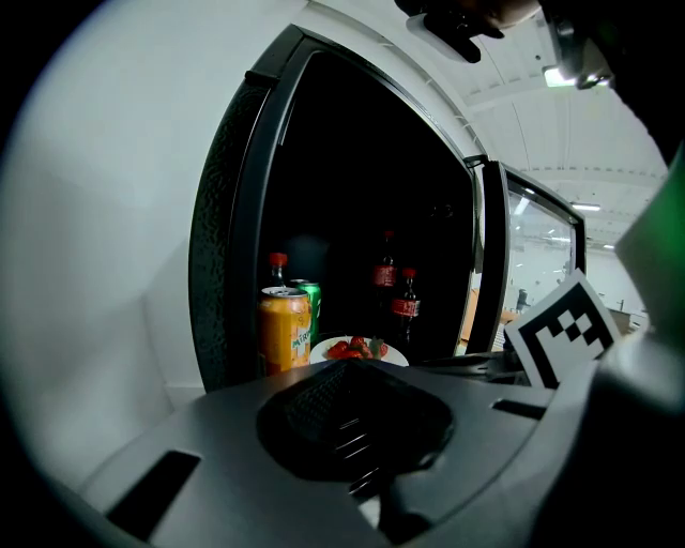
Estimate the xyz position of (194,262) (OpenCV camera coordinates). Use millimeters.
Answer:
(-75, -6, 63)

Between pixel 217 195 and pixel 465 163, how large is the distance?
0.368m

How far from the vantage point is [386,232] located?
0.363m

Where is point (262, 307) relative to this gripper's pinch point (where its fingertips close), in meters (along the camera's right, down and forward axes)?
(-0.091, -0.020, 0.043)

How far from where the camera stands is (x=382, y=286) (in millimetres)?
348

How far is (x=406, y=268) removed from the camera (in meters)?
0.341

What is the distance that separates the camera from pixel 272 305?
15.4 cm

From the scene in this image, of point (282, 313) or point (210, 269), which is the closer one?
point (210, 269)

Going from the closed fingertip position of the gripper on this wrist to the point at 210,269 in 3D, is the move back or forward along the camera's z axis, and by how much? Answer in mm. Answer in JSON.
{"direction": "back", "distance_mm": 42}

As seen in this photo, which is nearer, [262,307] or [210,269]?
[210,269]

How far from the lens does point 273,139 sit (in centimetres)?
7.2

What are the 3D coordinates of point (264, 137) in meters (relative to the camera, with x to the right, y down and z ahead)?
(-0.045, -0.077, 0.069)

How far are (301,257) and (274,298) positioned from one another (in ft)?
0.768

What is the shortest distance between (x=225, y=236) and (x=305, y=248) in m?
0.318

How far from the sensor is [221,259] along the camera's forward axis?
0.231ft

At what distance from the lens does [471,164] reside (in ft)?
0.764

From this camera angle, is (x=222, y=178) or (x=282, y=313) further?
(x=282, y=313)

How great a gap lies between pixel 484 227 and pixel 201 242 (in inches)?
15.87

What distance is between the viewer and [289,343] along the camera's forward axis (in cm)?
15.7

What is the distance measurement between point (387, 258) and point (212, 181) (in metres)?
0.340

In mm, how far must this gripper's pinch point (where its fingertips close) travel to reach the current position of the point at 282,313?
85

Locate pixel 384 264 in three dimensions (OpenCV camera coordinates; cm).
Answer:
(9.0, -2.2, 35.3)

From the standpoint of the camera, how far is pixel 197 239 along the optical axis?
0.063 m
